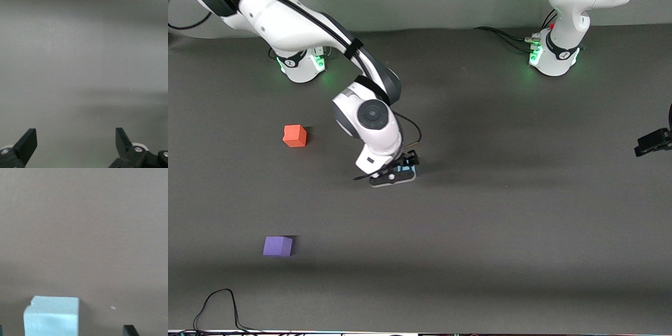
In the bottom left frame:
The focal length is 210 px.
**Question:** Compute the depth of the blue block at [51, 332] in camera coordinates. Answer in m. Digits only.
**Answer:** 0.21

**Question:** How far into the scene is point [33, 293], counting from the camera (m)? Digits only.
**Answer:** 0.27

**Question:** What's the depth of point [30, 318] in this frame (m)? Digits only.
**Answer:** 0.21

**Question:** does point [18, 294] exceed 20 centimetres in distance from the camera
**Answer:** yep

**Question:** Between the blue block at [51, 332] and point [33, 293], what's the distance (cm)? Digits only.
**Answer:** 7

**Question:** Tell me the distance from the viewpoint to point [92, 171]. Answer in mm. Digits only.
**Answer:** 255

